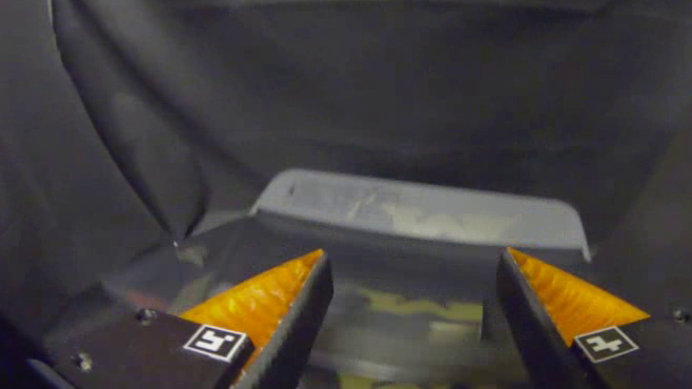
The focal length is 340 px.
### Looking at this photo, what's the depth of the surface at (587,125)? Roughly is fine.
535 mm

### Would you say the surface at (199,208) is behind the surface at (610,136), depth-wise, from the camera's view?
Yep

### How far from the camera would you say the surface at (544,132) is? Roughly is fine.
578 mm

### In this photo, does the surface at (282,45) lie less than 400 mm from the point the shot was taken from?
Nope

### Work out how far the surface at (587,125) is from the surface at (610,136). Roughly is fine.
74 mm

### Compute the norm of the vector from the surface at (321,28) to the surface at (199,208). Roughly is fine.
786 mm

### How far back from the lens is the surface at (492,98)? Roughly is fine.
541 mm

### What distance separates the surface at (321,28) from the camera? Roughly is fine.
500 mm

